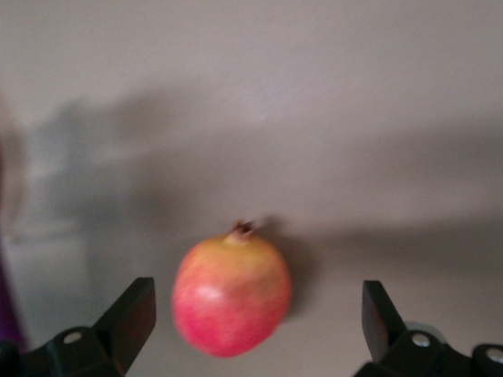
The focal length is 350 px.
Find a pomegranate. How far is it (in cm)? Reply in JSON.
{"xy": [230, 301], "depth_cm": 20.4}
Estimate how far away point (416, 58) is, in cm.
22.0
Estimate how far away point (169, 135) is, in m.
0.278
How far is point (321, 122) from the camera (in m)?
0.243
